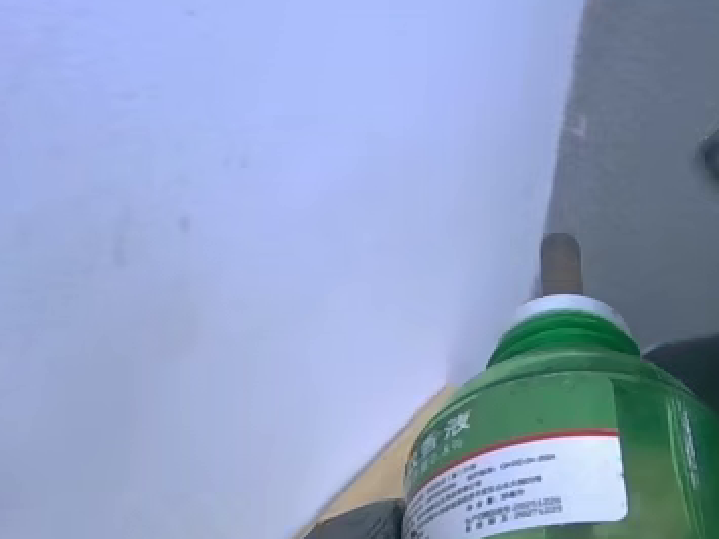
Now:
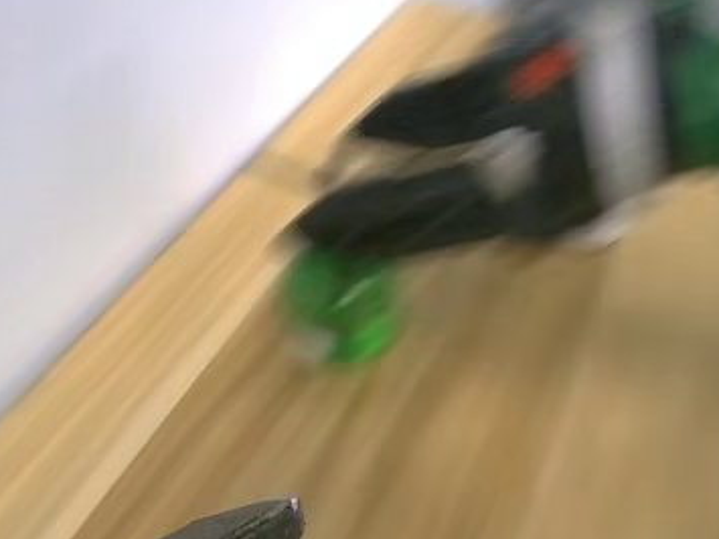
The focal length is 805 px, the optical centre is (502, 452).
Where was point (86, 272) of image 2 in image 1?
out of view
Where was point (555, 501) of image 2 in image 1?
out of view
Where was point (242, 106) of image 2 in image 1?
[282, 502]
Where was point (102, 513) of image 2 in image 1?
out of view
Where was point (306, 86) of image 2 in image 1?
[342, 474]
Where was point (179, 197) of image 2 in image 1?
out of view
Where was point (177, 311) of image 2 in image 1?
out of view
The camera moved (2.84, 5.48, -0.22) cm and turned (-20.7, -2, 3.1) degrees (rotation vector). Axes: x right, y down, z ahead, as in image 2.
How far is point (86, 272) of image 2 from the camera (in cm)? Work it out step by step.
Same point in image 1: out of view, so can't triangulate
Depth by eye: about 31.8 cm
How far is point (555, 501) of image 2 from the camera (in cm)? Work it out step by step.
Same point in image 1: out of view, so can't triangulate
Depth by eye: about 28.6 cm
